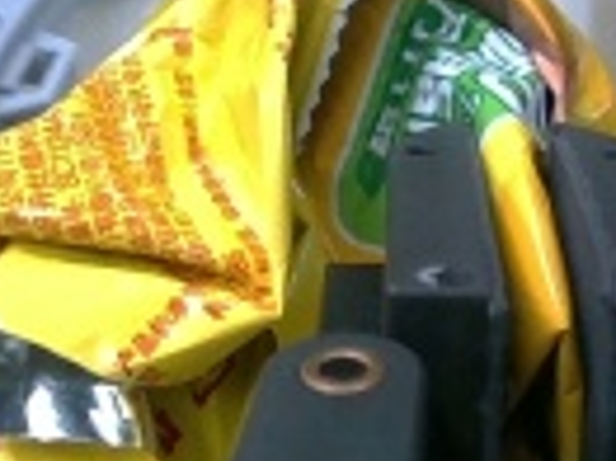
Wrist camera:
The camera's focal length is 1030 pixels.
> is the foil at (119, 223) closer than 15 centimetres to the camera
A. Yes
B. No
A
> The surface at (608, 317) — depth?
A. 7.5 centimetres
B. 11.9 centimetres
A
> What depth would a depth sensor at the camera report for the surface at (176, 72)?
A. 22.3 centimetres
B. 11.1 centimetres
B
